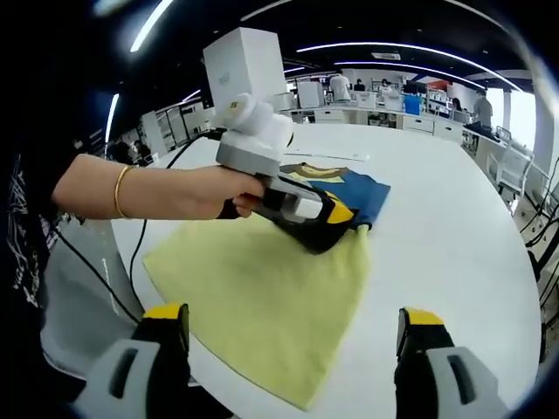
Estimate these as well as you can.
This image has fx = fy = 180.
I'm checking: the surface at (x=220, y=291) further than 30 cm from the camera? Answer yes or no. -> no
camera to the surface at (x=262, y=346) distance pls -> 15 cm
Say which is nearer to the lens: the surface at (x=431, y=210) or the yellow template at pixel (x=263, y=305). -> the yellow template at pixel (x=263, y=305)
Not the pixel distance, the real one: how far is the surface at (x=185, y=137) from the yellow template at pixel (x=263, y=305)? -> 700 cm
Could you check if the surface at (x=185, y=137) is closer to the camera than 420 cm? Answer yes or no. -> no
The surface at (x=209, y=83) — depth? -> 249 cm
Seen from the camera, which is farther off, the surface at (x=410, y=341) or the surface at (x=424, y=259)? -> the surface at (x=424, y=259)
